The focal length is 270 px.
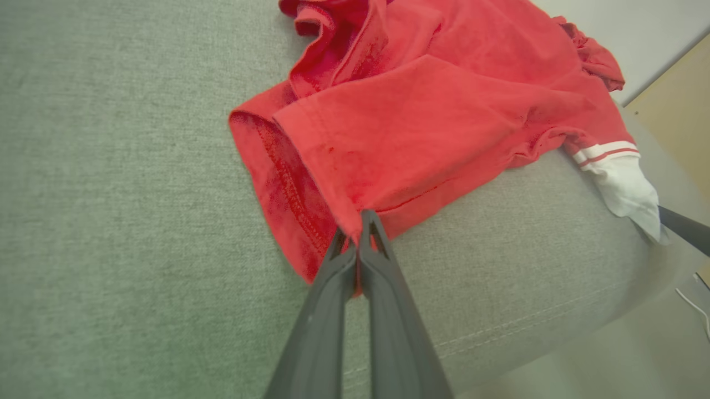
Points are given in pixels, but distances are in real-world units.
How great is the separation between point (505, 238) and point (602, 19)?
1031mm

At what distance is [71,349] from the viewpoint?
8.4 cm

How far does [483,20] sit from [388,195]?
0.702 ft

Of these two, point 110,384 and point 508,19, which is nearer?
point 110,384

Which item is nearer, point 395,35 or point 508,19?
point 395,35

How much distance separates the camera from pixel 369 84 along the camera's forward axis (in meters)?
0.15

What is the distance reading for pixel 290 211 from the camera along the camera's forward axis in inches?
5.05

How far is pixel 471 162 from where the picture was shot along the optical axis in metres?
0.17

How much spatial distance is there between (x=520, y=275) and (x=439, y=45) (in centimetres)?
18.6

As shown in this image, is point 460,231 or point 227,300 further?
point 460,231

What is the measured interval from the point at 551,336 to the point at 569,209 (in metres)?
0.10

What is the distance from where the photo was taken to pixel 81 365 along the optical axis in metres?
0.08

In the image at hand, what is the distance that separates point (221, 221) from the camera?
115 mm

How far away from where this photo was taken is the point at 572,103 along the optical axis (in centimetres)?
23.6

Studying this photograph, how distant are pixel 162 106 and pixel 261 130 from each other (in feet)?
0.16

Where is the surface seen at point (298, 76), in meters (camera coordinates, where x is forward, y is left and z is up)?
(0.150, 0.033, 0.077)

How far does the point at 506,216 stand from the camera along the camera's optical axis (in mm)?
181

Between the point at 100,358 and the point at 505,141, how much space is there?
9.79 inches

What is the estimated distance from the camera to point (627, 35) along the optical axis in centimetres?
80.5

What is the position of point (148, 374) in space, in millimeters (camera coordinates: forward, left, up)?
(90, 73, -57)

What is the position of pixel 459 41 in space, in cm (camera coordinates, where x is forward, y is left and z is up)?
(22.1, -8.6, 14.4)

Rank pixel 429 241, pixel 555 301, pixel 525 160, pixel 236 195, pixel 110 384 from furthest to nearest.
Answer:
pixel 525 160 → pixel 555 301 → pixel 429 241 → pixel 236 195 → pixel 110 384

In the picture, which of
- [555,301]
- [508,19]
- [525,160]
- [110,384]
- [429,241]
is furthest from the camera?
[508,19]
